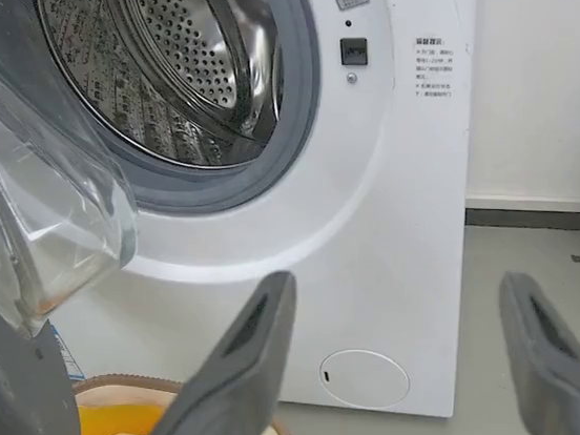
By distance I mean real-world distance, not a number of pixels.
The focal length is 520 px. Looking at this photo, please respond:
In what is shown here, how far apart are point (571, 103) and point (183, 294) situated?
0.71 metres

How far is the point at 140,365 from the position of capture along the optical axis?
28.87 inches

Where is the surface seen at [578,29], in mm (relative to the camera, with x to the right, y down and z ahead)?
(466, -309, 795)

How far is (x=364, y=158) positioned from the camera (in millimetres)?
484

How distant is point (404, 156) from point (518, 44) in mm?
533

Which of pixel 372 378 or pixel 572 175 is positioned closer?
pixel 372 378

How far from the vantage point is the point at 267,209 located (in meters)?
0.55

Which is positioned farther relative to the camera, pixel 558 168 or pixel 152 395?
pixel 558 168

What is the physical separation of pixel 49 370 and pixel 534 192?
0.91m

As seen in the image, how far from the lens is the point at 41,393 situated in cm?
25.2

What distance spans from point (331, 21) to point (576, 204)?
73.5 cm

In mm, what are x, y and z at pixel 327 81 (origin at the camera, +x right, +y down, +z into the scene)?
(33, -118, 461)

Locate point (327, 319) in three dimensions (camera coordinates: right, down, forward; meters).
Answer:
(0.042, 0.117, 0.587)

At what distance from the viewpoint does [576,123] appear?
0.86 meters

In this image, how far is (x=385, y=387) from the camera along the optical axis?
24.41 inches

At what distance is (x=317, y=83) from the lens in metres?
0.47

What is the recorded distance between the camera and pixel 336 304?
57.1 centimetres

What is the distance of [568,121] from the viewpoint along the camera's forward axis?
867mm

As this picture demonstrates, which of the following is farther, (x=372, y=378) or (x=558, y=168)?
(x=558, y=168)

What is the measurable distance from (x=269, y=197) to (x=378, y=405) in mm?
309

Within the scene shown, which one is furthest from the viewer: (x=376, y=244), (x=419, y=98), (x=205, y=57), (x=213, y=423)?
(x=205, y=57)

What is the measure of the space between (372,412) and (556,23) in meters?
0.68

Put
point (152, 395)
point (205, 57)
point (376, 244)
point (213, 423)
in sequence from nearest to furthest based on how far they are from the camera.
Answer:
point (213, 423), point (376, 244), point (152, 395), point (205, 57)
